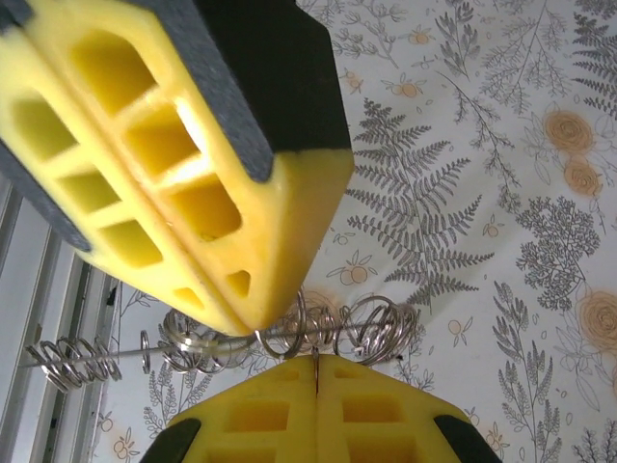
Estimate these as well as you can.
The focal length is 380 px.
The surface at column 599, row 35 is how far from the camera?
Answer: Around 335 mm
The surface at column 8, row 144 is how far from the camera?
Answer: Around 63 mm
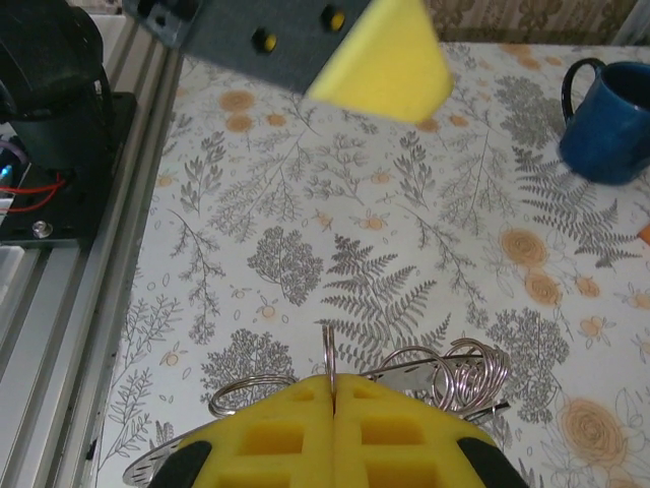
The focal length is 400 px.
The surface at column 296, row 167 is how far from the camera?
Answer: Around 383 mm
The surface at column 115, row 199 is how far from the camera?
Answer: Around 339 mm
